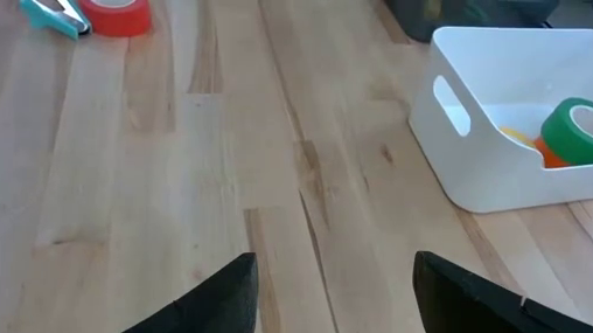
Scanning this image right to left, as in Arabic, would you reach the white bin at (513, 70) before or after the centre?
before
If the red tape roll at (118, 16) tows the green tape roll at (585, 133) behind it, which way is the pair heading in the image, left or right?
left
Zoomed in at the bottom of this image and scrolling up, which of the green tape roll at (585, 133) or the red tape roll at (118, 16) comes into view first?
the green tape roll
Which direction word would guide someone correctly about where the green tape roll at (585, 133) is relative to the red tape roll at (118, 16), left or right?
right
